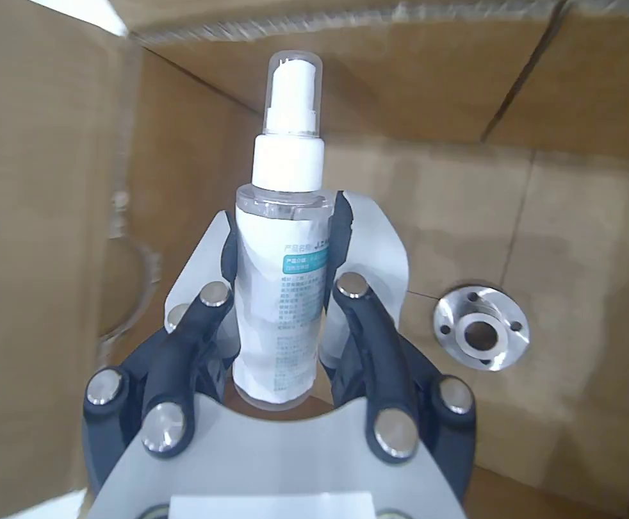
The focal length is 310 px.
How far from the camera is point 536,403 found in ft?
0.710

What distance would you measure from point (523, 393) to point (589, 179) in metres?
0.143

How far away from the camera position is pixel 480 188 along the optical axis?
0.688 feet

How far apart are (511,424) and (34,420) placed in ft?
0.903

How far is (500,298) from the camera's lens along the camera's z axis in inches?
8.18

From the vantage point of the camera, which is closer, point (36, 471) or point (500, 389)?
point (36, 471)

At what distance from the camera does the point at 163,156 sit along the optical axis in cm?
14.5

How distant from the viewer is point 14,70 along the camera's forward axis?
88 millimetres

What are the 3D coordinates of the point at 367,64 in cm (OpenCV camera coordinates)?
(2.0, -7.5, 11.3)

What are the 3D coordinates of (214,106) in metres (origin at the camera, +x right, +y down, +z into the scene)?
(-0.060, -0.088, 0.165)

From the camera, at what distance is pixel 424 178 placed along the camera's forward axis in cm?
22.0

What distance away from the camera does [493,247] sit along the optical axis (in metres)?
0.212

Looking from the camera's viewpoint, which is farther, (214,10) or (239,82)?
(239,82)

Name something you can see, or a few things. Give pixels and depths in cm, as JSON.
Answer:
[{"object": "white spray bottle", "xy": [280, 289], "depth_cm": 11.6}, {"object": "metal flange", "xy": [480, 337], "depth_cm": 20.9}]

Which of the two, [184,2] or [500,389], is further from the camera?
[500,389]

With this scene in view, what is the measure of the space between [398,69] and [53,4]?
0.548 metres

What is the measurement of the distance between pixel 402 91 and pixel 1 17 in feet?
0.515

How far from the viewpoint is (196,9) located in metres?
0.096
